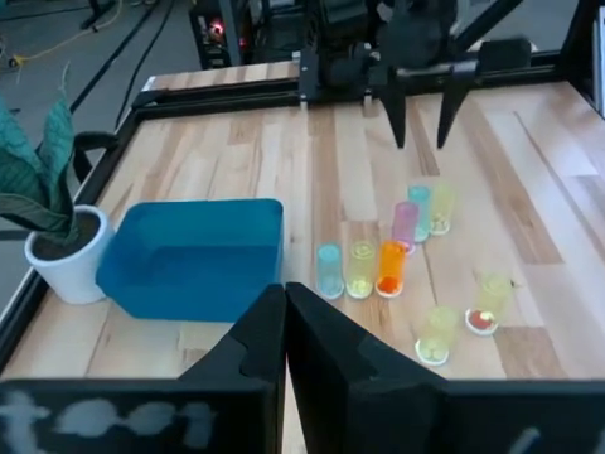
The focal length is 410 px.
(1) Determine the left-right offset of the green plant from the fingertips. No need to be exact. Reply in plain English.
Solution: About 22 centimetres to the left.
(2) In gripper-forward terms, how far away is the teal-blue basket at x=190, y=264 from the tips? No need to be exact. Reply in plain English.
Solution: Roughly 35 centimetres.
(3) What lateral offset do the fingertips have to make up to be aligned with the teal-blue basket at x=190, y=264? No need to be exact. Reply in plain English.
Solution: Close to 8 centimetres to the left.
